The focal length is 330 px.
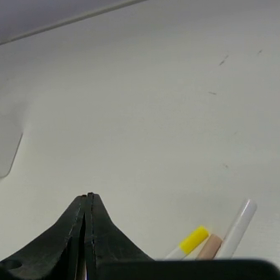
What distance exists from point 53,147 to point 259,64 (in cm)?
30.1

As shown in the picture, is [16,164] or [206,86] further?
[16,164]

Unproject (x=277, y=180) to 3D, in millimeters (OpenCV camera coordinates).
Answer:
(128, 39, 325)

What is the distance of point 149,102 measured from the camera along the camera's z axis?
1.508 feet

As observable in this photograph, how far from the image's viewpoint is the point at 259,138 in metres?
0.36

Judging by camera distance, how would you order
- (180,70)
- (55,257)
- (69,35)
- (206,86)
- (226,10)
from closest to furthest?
1. (55,257)
2. (206,86)
3. (180,70)
4. (226,10)
5. (69,35)

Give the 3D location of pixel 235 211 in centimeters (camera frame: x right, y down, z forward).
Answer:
(9.0, 6.9, 32.3)

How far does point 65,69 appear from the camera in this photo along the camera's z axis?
60.8 centimetres

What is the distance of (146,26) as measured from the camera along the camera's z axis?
57.1cm

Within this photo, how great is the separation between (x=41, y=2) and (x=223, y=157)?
580 mm

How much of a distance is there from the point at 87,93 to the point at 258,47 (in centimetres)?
25.4

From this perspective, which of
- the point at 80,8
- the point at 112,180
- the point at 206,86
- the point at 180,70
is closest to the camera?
the point at 112,180

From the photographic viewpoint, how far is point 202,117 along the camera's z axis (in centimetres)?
40.8

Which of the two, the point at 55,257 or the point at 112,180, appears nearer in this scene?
the point at 55,257

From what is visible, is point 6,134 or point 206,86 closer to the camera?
point 206,86

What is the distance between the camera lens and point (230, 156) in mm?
360

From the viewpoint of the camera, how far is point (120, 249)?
0.277ft

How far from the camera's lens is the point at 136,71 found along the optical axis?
0.51m

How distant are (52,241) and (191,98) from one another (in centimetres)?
36.4

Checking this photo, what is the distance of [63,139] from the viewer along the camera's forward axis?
495 mm

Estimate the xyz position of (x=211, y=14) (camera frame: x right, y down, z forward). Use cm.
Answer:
(10.5, -18.5, 51.3)

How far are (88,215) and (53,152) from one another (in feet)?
1.28

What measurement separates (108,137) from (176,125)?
96 millimetres
